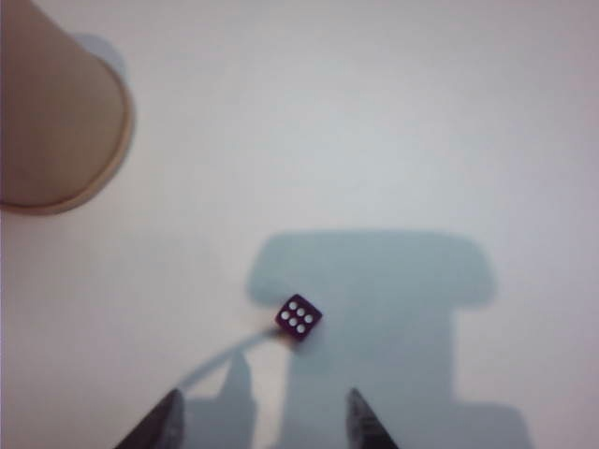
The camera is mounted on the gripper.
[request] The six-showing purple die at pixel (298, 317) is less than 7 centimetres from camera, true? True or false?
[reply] False
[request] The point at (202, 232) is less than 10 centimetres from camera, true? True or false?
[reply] False
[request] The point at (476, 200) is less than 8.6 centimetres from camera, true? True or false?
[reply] False
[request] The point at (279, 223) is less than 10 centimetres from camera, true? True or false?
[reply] False
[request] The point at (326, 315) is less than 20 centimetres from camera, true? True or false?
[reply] True
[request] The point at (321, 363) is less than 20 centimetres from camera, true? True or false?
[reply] True
